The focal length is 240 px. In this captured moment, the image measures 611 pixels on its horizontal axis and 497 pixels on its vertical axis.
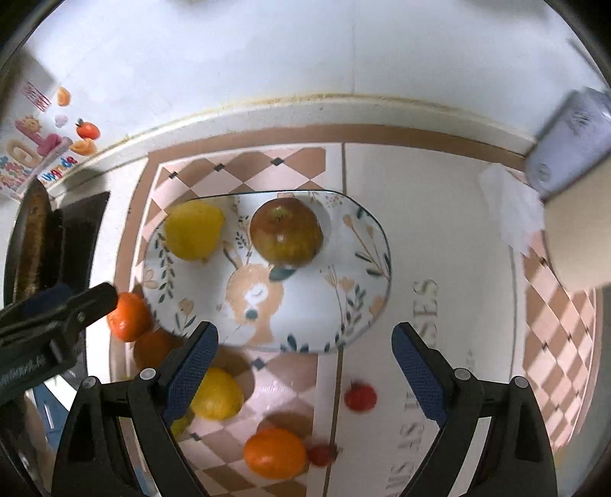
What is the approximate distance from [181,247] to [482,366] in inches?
13.61

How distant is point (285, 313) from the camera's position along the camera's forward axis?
0.736 feet

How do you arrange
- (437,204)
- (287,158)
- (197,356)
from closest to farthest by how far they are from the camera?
(197,356), (437,204), (287,158)

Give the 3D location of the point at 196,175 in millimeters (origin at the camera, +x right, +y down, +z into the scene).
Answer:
(-150, -118, 290)

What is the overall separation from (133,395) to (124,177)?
0.432 m

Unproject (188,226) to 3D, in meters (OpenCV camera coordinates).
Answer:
(-0.109, -0.031, 0.202)

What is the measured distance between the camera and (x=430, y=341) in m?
0.207

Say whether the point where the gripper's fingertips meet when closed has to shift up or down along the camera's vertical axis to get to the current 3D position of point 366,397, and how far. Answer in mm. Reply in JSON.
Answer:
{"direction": "down", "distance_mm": 89}

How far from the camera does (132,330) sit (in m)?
0.214

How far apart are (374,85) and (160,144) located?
332mm

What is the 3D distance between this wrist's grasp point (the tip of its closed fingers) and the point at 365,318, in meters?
0.088

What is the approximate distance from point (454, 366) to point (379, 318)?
10.5 centimetres

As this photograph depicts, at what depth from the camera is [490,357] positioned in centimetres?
18.9

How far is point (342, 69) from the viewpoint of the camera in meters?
0.200

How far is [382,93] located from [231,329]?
32.3 centimetres

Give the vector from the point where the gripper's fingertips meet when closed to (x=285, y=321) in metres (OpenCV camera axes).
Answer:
(-0.019, 0.023, 0.092)

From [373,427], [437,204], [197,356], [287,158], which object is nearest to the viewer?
[197,356]

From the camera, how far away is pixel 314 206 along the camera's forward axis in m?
0.236

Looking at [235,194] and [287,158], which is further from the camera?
[287,158]

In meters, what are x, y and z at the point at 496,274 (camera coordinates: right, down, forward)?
(0.227, 0.018, 0.210)

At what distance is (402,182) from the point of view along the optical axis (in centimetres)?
25.0

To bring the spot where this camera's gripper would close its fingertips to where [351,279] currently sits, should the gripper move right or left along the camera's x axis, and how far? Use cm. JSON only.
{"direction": "right", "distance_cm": 4.4}

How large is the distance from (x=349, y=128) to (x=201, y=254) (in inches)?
9.46

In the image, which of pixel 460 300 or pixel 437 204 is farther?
pixel 437 204

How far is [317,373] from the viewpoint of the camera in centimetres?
21.5

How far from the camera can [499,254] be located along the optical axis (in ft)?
0.702

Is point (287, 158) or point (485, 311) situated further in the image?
point (287, 158)
